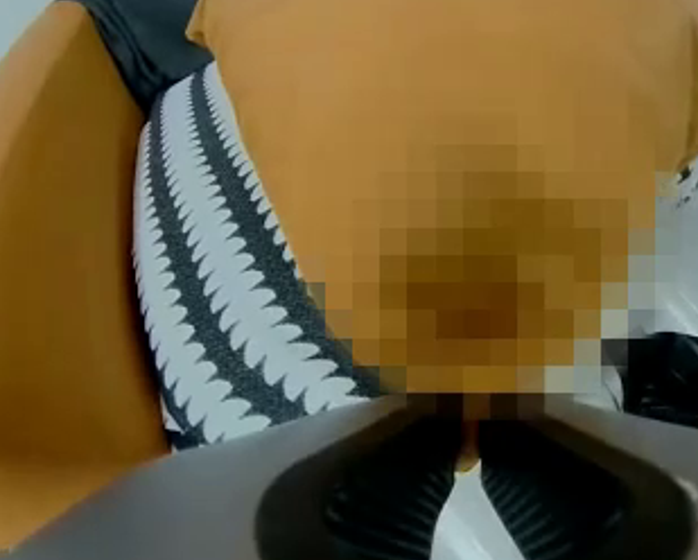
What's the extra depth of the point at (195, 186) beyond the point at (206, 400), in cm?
The point at (195, 186) is 8.3 centimeters farther back.
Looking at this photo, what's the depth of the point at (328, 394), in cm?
Roughly 25.0 centimeters from the viewpoint.
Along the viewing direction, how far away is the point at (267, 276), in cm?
The point at (267, 276) sits about 28.9 centimeters away.
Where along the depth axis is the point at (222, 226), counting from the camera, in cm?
It's about 32.2 centimeters away.
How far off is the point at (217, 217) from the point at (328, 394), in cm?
My estimate is 18.9 centimeters.
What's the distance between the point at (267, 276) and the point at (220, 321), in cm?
That's roughly 5.3 centimeters.
